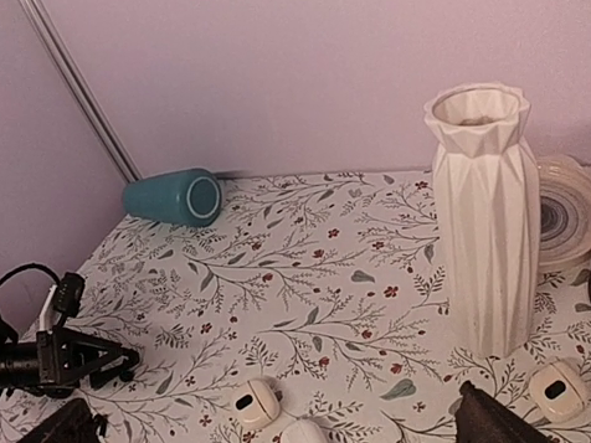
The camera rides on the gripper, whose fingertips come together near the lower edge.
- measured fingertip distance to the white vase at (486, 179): 0.205 m.
